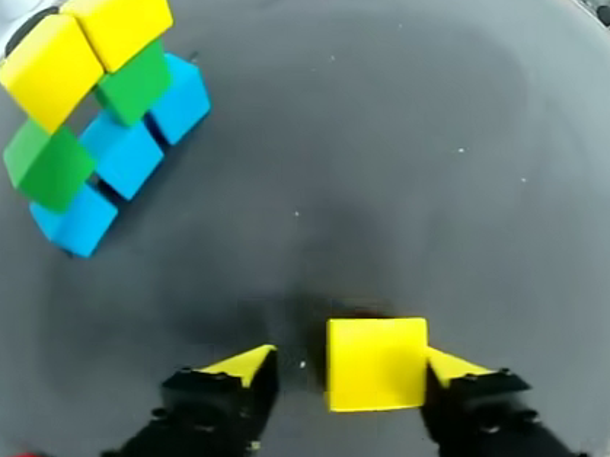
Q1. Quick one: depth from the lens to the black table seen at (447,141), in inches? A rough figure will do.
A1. 6 inches.

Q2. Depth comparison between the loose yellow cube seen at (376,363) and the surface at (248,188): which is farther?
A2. The surface at (248,188).

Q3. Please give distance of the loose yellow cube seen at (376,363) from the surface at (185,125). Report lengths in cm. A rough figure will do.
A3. 14 centimetres.

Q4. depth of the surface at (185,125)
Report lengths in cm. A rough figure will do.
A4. 14 centimetres.

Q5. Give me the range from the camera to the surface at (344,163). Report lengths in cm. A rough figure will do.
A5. 14 centimetres.

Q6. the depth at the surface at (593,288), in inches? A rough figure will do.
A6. 5 inches.

